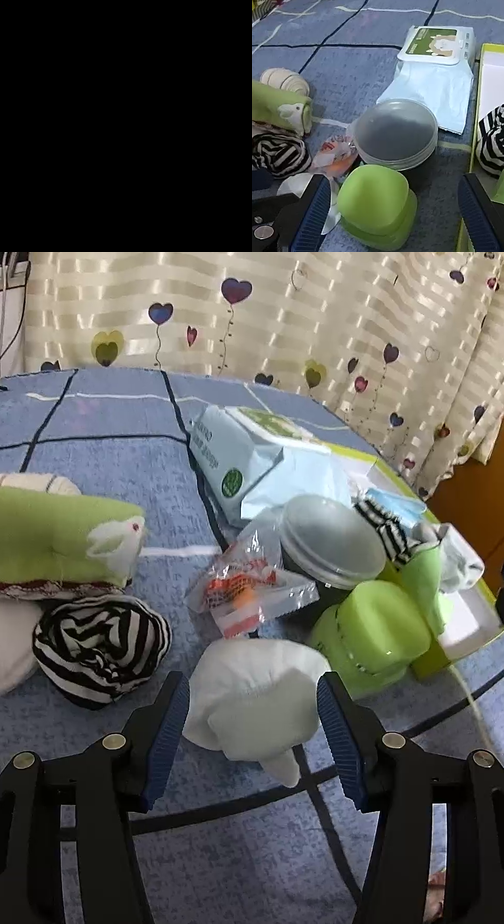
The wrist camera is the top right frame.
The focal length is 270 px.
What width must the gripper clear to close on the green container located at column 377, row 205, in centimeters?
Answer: 5.8cm
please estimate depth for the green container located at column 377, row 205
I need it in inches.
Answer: 6.7in
